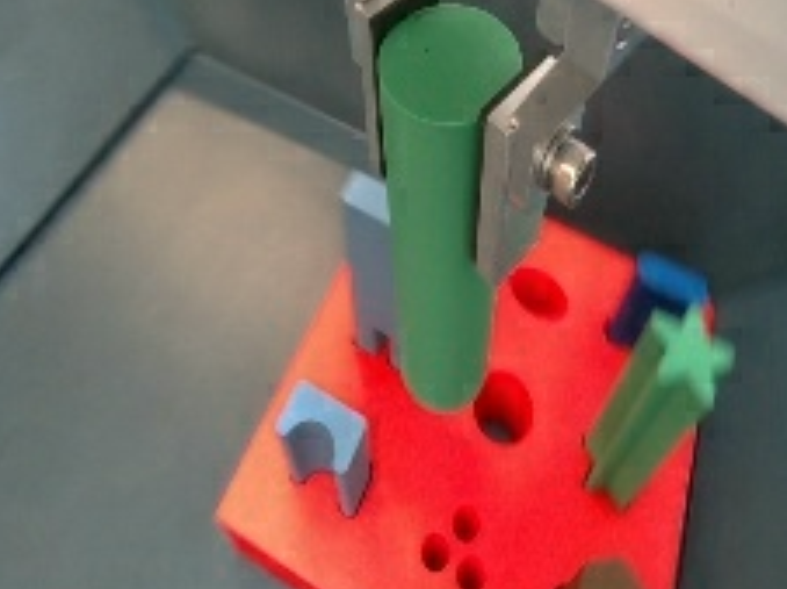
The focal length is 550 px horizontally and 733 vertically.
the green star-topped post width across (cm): 4
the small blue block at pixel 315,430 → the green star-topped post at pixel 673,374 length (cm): 16
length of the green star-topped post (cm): 10
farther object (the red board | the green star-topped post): red board
